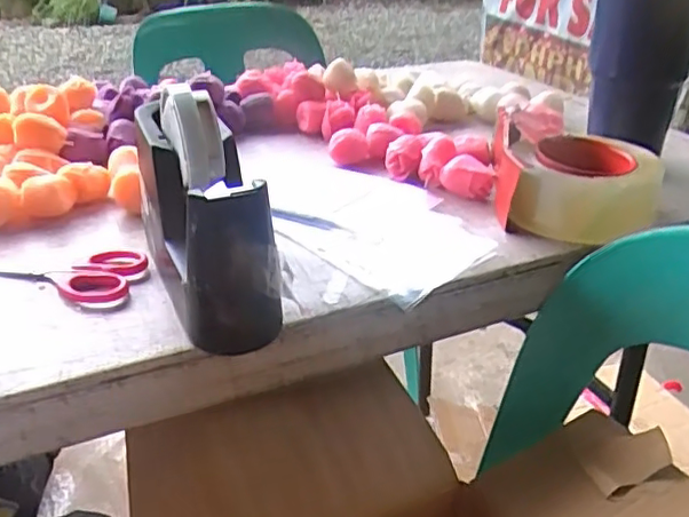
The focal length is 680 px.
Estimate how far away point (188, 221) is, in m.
0.413
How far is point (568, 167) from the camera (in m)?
0.561
